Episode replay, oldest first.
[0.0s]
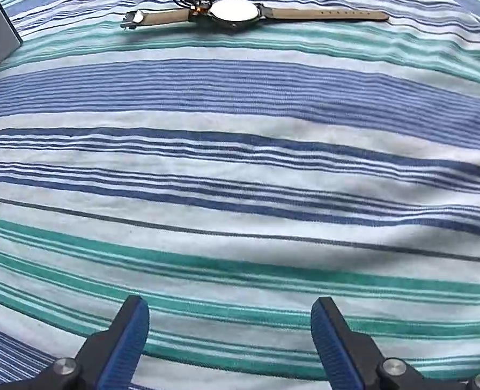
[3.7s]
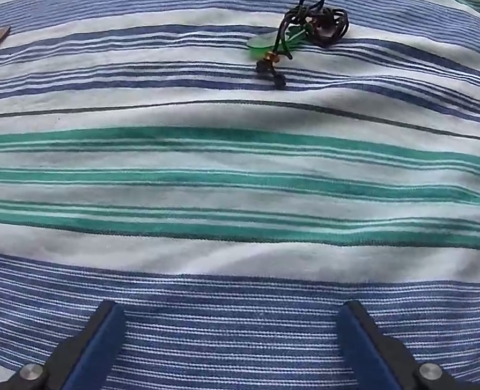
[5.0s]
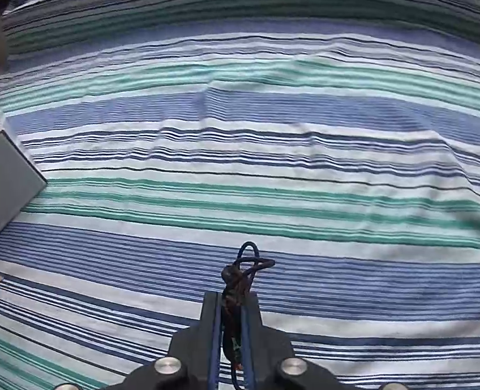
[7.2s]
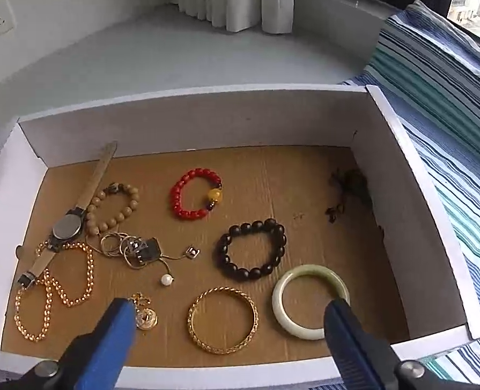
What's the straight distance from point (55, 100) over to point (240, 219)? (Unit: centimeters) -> Approximately 45.1 cm.
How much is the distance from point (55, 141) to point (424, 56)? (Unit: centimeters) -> I get 59.3 cm.
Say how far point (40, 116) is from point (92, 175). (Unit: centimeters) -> It comes to 10.6 cm.
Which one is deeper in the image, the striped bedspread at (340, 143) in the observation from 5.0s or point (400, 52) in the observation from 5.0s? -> Point (400, 52) in the observation from 5.0s sits farther back.
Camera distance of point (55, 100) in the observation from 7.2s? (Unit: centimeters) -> Roughly 54.8 cm.
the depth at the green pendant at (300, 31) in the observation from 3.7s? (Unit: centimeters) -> 15.8 cm, roughly.
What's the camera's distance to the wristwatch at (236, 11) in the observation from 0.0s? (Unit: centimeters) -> 22.9 cm.
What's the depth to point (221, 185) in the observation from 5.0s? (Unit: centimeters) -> Its depth is about 31.3 cm.
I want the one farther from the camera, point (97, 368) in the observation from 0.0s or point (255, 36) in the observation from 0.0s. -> Point (255, 36) in the observation from 0.0s sits farther back.
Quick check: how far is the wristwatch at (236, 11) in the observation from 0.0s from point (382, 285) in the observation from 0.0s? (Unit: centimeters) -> Roughly 21.7 cm in a straight line.
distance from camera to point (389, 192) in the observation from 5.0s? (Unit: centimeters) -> Depth: 28.0 cm.
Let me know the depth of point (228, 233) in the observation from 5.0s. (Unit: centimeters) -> Around 28.3 cm.
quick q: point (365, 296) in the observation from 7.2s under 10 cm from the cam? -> Nope
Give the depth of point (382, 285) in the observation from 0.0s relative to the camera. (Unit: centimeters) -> 13.3 cm from the camera.
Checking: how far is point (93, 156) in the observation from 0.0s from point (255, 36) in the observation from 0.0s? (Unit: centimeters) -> Estimated: 14.3 cm.
